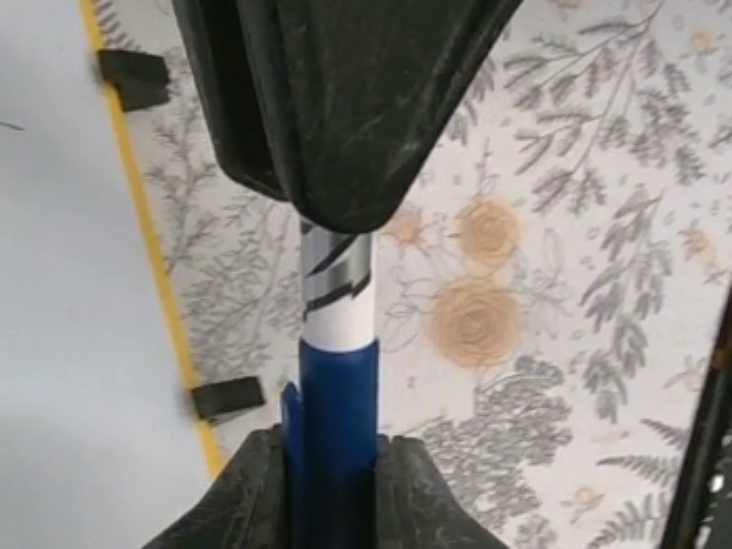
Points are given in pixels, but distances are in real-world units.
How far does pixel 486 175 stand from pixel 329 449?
1.014ft

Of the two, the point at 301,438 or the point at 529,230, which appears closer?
the point at 301,438

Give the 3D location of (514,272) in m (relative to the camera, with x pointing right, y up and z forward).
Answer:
(0.067, 0.000, 0.412)

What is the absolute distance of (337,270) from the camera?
4.36 inches

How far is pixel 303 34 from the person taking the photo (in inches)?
3.54

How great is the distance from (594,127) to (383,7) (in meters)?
0.352

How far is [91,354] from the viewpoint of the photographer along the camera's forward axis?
344mm

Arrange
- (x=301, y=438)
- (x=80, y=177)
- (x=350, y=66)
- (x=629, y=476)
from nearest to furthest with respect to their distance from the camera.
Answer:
(x=350, y=66)
(x=301, y=438)
(x=80, y=177)
(x=629, y=476)

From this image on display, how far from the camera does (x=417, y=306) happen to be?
15.96 inches

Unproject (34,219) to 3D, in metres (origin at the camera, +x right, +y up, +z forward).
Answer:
(-0.123, 0.020, 0.337)

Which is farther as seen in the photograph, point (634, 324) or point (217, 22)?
point (634, 324)

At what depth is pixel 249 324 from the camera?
398 millimetres

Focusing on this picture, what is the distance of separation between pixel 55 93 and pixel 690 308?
0.290 m

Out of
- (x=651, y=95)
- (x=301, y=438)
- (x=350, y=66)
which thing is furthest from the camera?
(x=651, y=95)

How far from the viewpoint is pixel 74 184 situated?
0.354m

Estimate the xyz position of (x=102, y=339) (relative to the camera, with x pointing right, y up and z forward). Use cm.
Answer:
(-10.2, -2.6, 34.8)

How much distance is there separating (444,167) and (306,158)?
326mm

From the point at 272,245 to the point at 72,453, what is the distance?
13.0 cm

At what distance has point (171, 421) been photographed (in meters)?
0.359

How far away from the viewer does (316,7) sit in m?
0.089

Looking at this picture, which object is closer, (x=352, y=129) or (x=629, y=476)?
(x=352, y=129)

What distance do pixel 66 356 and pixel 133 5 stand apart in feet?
0.568

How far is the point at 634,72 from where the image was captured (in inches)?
17.04
